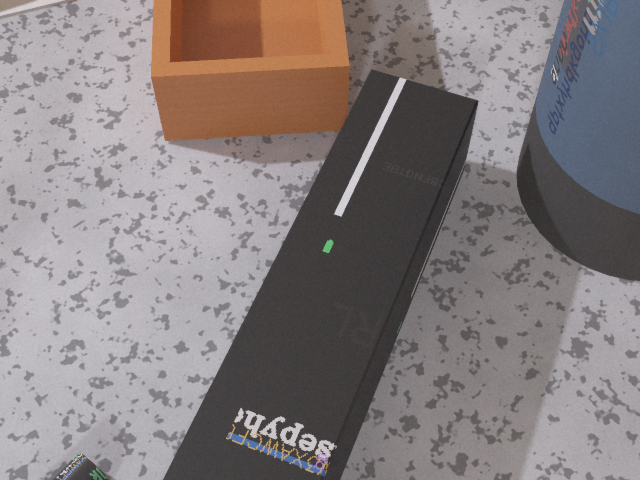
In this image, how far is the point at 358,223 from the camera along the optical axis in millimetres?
303

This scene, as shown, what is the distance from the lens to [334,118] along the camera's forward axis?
372mm

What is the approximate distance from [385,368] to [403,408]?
16 mm

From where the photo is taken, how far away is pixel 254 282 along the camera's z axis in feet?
1.119

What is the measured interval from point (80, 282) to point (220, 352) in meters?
0.061

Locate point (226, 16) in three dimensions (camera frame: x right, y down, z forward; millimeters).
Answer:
(-42, -100, 412)

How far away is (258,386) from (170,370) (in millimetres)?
61

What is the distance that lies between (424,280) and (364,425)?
0.061 meters

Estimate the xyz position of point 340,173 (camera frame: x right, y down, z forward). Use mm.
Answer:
(7, -23, 314)

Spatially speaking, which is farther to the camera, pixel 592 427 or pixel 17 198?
pixel 17 198

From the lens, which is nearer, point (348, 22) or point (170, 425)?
point (170, 425)

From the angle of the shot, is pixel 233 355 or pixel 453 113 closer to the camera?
pixel 233 355

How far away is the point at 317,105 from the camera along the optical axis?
36.5 centimetres

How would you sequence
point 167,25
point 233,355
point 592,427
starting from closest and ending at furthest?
point 233,355
point 592,427
point 167,25

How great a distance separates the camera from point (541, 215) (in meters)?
0.347

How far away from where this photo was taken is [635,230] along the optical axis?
0.317 meters

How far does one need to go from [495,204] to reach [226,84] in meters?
0.114

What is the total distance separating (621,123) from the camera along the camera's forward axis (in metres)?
0.283

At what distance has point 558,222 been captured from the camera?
339mm

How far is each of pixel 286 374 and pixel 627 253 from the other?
0.136 m

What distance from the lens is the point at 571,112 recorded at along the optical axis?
301 millimetres

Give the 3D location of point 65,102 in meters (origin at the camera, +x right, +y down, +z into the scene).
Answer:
(-0.107, -0.058, 0.389)

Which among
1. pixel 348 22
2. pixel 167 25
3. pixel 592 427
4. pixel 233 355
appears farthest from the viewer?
pixel 348 22
